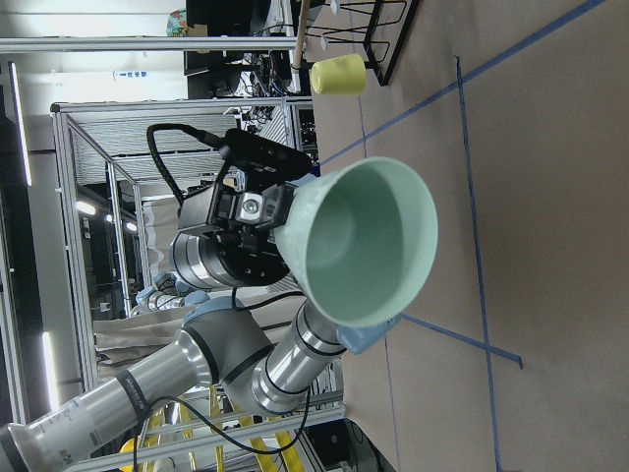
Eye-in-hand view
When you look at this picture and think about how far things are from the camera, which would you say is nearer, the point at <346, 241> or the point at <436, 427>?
The point at <346, 241>.
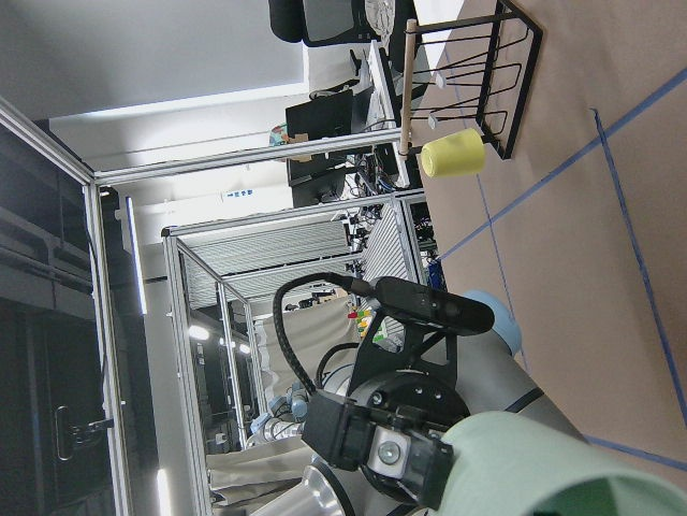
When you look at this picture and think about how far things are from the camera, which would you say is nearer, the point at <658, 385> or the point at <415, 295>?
The point at <415, 295>.
